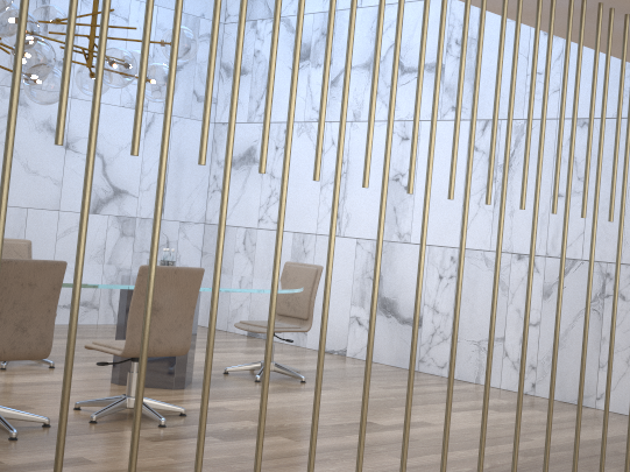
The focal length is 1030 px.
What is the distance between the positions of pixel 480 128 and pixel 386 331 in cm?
230

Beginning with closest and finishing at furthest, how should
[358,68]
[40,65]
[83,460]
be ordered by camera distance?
[83,460] → [40,65] → [358,68]

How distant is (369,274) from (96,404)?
4502 mm

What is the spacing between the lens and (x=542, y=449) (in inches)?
268

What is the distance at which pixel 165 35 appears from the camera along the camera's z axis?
770 centimetres

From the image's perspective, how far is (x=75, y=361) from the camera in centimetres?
894

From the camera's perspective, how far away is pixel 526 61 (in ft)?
31.2

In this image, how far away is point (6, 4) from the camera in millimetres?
6364

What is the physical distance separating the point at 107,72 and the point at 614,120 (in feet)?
14.4

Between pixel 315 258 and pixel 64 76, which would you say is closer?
pixel 64 76

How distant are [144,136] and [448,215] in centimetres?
402

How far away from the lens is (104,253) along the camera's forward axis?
11.9 meters

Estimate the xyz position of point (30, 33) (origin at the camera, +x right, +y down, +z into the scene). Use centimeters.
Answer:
(-192, -137, 703)

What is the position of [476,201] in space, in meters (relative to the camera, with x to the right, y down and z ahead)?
(1.55, -0.34, 9.83)

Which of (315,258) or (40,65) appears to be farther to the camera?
(315,258)

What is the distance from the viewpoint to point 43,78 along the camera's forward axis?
692cm

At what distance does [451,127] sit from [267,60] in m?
3.01

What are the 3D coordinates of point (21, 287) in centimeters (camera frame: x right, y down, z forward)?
(-163, 28, 586)

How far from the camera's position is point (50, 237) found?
1142 cm

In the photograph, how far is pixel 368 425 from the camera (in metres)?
7.13

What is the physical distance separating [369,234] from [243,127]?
8.22 ft

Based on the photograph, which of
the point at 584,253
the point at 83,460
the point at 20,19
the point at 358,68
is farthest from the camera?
the point at 358,68

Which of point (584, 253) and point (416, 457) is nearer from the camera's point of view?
point (416, 457)
